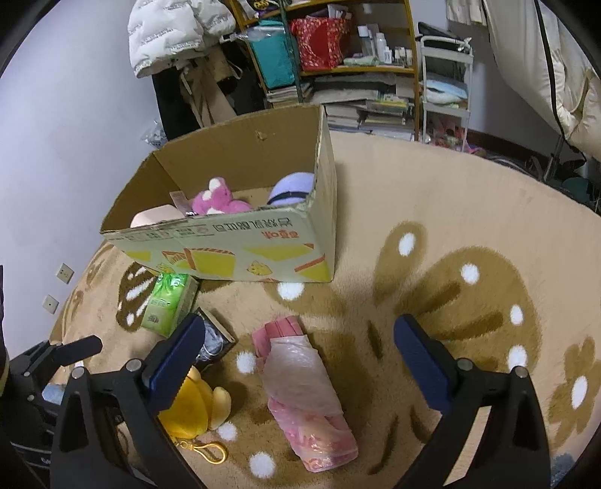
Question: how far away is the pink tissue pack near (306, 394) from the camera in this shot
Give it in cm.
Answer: Around 15 centimeters.

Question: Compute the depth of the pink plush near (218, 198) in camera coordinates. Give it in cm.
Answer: 24 centimeters or so.

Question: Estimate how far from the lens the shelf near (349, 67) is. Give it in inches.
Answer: Around 27 inches.

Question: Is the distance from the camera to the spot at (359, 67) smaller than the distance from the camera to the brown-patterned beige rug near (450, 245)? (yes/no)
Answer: No

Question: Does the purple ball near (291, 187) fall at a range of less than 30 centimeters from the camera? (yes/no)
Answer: Yes

